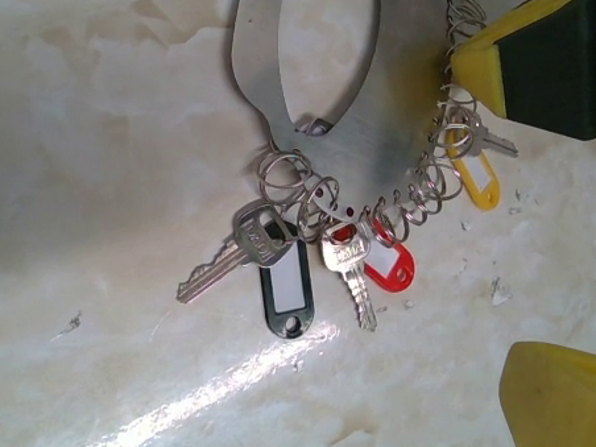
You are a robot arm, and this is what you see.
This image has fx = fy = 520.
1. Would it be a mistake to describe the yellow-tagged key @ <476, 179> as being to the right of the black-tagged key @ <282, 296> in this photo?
no
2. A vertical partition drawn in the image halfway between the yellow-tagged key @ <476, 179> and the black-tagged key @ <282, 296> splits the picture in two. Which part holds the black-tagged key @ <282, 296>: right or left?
left
